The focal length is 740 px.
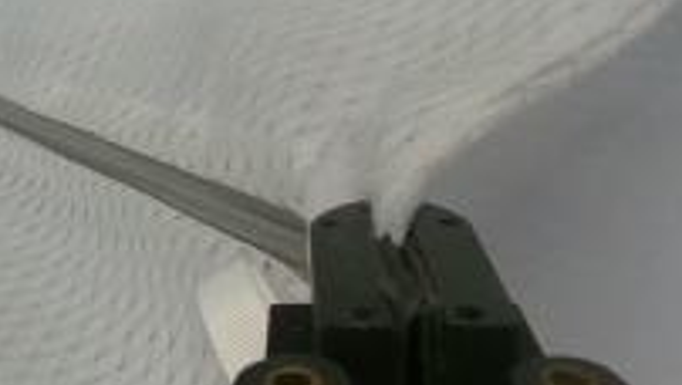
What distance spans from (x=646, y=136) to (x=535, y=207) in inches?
1.28

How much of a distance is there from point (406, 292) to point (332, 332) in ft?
0.048

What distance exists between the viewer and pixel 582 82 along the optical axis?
7.97 inches

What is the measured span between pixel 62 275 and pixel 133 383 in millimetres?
55

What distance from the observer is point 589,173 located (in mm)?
184

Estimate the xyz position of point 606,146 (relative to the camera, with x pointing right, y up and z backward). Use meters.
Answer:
(0.067, 0.011, -0.187)

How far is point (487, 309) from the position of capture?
0.080 metres

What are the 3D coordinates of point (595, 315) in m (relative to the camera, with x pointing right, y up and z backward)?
(0.056, -0.027, -0.163)

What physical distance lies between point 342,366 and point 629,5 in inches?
5.38

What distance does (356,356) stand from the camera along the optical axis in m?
0.078

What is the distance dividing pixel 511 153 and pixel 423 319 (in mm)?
122

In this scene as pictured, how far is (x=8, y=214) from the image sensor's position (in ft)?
0.823

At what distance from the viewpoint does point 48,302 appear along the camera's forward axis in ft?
0.699

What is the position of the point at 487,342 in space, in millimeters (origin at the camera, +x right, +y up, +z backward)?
(15, -16, -77)

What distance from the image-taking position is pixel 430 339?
0.265 ft

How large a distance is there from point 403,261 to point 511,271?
87mm

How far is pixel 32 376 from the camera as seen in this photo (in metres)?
0.198

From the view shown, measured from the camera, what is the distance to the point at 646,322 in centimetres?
15.8

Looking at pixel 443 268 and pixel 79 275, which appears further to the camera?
pixel 79 275
